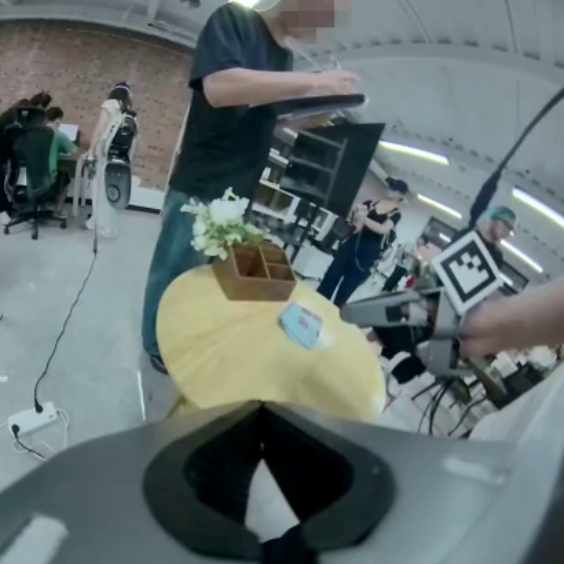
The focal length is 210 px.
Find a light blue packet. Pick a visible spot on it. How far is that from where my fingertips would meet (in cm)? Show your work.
Where the fingertips would meet: pixel (271, 393), depth ≈ 11.0 cm
Light blue packet: pixel (301, 323), depth ≈ 51.2 cm
Forward = object depth − fingertip depth = 51.2 − 11.0 = 40.2 cm
Right of the fingertips ≈ 10.3 cm
Down from the fingertips ≈ 1.2 cm
Straight-line distance = √(forward² + right² + down²) = √(40.2² + 10.3² + 1.2²) = 41.5 cm
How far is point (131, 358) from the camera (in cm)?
99.8
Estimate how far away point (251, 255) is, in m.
0.583
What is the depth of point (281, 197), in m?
3.672
